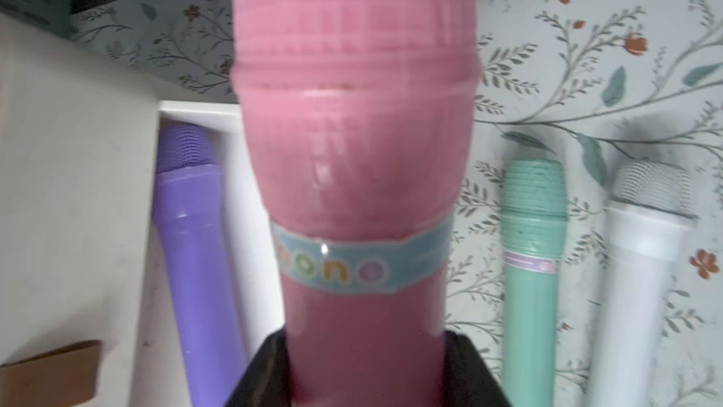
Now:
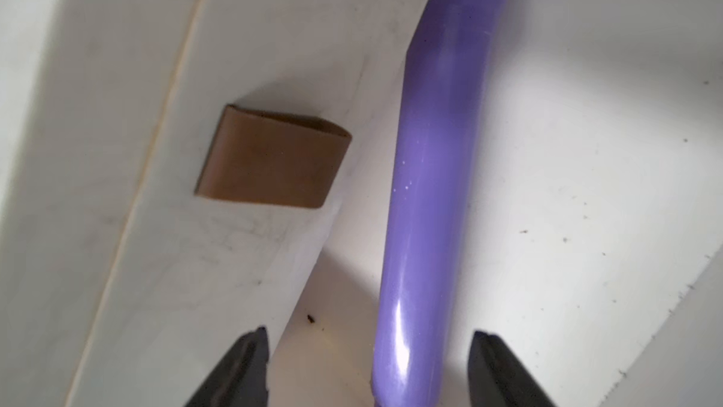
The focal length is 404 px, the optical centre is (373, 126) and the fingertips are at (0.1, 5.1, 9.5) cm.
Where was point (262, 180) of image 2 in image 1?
[36, 400]
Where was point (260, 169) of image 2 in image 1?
[32, 395]
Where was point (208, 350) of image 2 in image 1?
out of view
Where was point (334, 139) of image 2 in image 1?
[87, 350]
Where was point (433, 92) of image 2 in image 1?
[186, 276]
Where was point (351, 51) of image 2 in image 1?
[93, 289]
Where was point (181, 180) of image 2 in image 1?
out of view
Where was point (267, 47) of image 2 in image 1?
[20, 322]
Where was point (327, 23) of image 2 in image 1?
[63, 287]
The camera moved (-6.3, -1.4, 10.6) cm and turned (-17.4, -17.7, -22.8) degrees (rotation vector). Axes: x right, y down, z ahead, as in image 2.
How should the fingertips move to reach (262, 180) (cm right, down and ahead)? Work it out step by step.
Match in image 1: (36, 400)
Lens distortion: small
Without the rotation = (36, 400) rotated by (17.4, 17.7, 22.8) degrees = (190, 131)
Shift in x = 190 − 262 = -72 px
Pixels from centre = 190 − 373 = -183 px
Depth = (focal length × move right − pixels from centre × move ahead) ÷ shift = (404 × (-6.3) − (-183) × 10.6) ÷ (-72) = (-2545.2 − (-1939.8)) ÷ (-72) = -605.4 ÷ (-72) = 8.4 cm
Right of the camera = (x − centre x) × depth ÷ focal length = (262 − 373) × 8.4 ÷ 404 = -2.3 cm
Down from the camera = (y − centre y) × depth ÷ focal length = (180 − 126) × 8.4 ÷ 404 = 1.1 cm
Offset = (right, down, depth) − fingertips = (-2.3, 1.1, 8.4) − (0.1, 5.1, 9.5) = (-2.4, -4.0, -1.1) cm
Between the fingers? no
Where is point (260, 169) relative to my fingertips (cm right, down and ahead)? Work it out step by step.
Match in image 1: (32, 395)
Lens distortion: small
Without the rotation = (32, 395) rotated by (17.4, 17.7, 22.8) degrees = (189, 127)
Shift in x = 189 − 260 = -71 px
Pixels from centre = 189 − 373 = -184 px
Depth = (focal length × move right − pixels from centre × move ahead) ÷ shift = (404 × (-6.3) − (-184) × 10.6) ÷ (-71) = (-2545.2 − (-1950.4)) ÷ (-71) = -594.8 ÷ (-71) = 8.4 cm
Right of the camera = (x − centre x) × depth ÷ focal length = (260 − 373) × 8.4 ÷ 404 = -2.3 cm
Down from the camera = (y − centre y) × depth ÷ focal length = (169 − 126) × 8.4 ÷ 404 = 0.9 cm
Offset = (right, down, depth) − fingertips = (-2.3, 0.9, 8.4) − (0.1, 5.1, 9.5) = (-2.4, -4.2, -1.1) cm
Between the fingers? no
